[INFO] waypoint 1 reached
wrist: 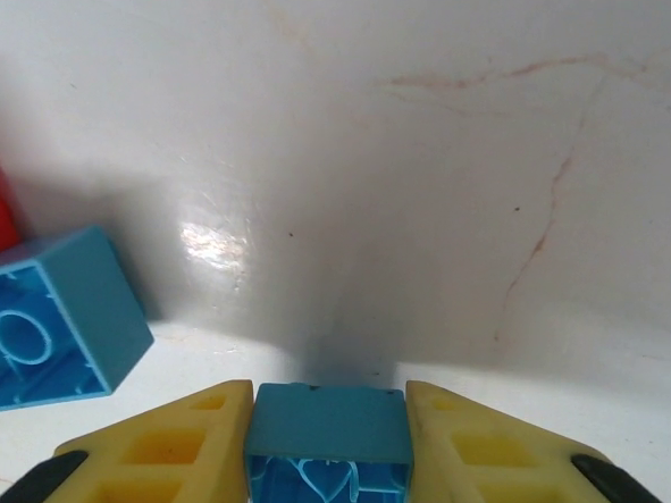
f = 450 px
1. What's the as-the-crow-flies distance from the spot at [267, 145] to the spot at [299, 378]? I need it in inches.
2.3 inches.
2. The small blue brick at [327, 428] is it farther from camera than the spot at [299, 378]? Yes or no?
No.
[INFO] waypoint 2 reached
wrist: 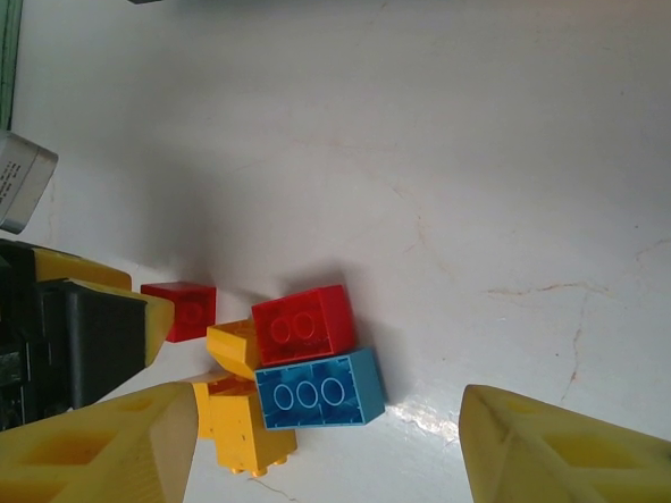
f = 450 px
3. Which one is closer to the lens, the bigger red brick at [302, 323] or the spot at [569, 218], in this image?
The spot at [569, 218].
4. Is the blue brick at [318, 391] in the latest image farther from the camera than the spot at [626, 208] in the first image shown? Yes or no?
Yes.
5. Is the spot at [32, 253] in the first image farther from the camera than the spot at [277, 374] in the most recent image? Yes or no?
No.
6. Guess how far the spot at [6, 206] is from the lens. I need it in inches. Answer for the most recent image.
7.7 inches.
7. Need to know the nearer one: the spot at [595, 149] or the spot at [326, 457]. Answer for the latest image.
The spot at [595, 149].
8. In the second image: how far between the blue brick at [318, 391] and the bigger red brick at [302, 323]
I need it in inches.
1.3 inches.
